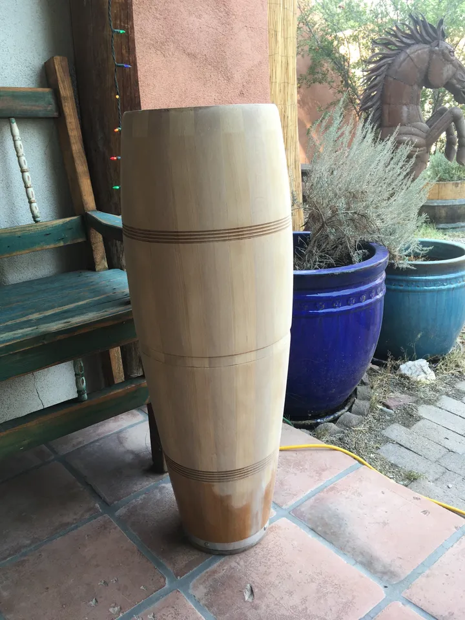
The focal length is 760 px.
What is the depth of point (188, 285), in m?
1.242
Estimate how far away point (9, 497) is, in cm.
161.3
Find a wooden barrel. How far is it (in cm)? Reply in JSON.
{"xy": [212, 304], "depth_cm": 124.7}
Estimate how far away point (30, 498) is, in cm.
160.9
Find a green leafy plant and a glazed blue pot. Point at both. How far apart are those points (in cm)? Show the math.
Green leafy plant: at (359, 196), depth ~ 203.2 cm
Glazed blue pot: at (333, 332), depth ~ 190.5 cm
Offset across the image ~ 37.1 cm
Depth offset = 203.2 - 190.5 = 12.7 cm
Straight-line distance = sqrt(offset across the image**2 + depth offset**2) = sqrt(37.1**2 + 12.7**2) = 39.2 cm
